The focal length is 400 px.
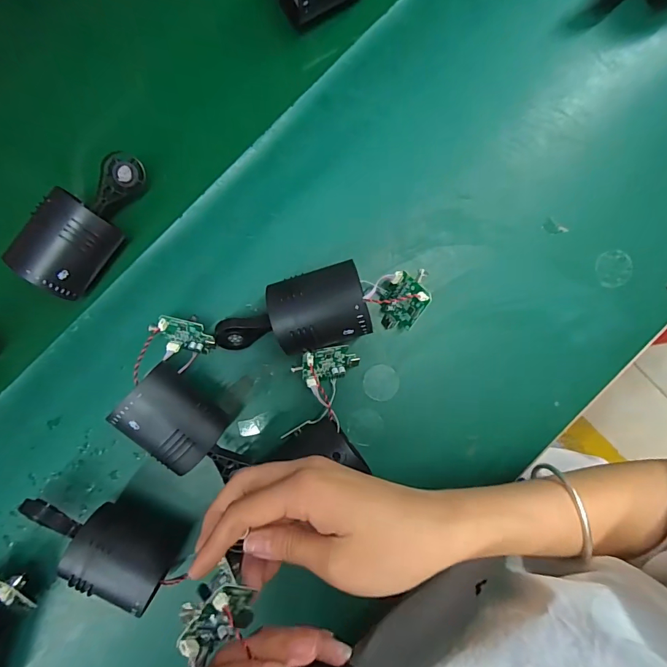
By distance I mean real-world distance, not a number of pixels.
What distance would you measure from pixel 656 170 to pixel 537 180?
0.107m

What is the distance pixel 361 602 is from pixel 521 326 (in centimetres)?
28.4

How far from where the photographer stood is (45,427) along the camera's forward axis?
31.0 centimetres

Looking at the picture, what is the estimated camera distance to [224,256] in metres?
0.327

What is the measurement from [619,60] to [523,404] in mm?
302

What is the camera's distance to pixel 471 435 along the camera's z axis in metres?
0.328

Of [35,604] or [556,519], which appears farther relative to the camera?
[35,604]

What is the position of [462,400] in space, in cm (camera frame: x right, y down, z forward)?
(10.5, 5.6, 33.1)

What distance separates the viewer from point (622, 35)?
358 millimetres

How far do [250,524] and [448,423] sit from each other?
7.29 inches

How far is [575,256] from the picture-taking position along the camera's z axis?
0.342 metres

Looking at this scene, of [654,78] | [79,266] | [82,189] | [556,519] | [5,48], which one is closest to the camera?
[556,519]

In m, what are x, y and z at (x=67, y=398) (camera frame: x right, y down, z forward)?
(-0.213, 0.053, 0.313)

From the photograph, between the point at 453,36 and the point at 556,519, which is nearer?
the point at 556,519

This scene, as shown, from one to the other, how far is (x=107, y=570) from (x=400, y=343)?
26.6 centimetres

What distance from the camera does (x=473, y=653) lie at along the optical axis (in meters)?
0.203

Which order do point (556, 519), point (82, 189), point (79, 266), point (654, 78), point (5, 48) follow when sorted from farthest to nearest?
1. point (5, 48)
2. point (654, 78)
3. point (82, 189)
4. point (79, 266)
5. point (556, 519)

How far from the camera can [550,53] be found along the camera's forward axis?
34.9 centimetres

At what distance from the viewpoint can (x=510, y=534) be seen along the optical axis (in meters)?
0.214

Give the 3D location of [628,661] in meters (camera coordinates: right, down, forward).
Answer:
(0.117, 0.132, 0.160)

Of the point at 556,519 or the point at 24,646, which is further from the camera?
the point at 24,646

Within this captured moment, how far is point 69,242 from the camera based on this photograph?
11.15 inches

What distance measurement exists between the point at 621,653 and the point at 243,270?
0.312m
